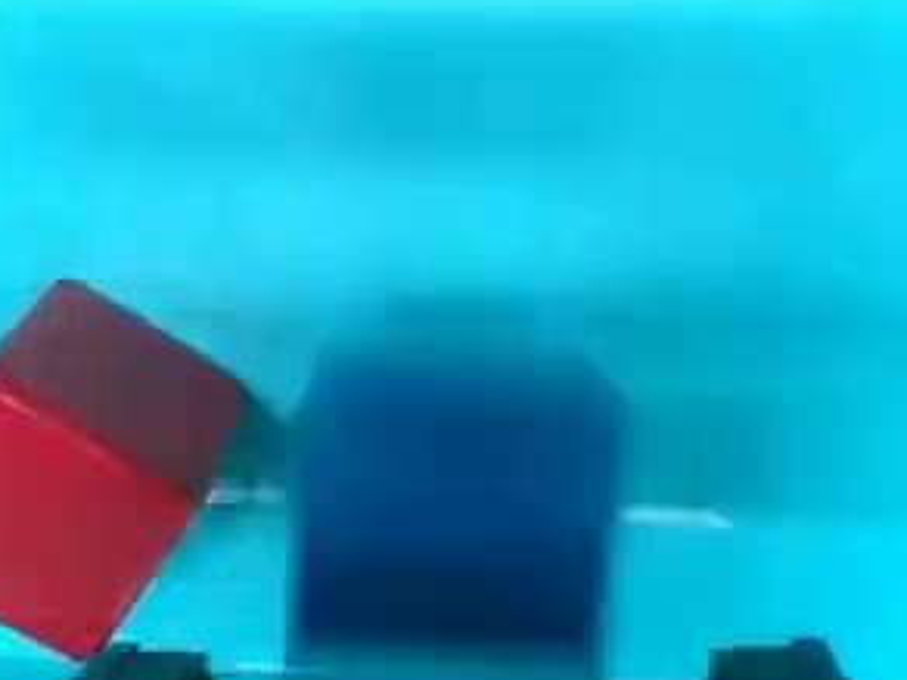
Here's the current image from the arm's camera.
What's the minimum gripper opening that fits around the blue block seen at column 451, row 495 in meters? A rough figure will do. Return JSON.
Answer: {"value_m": 0.07}
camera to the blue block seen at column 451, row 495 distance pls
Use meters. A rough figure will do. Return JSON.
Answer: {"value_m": 0.25}
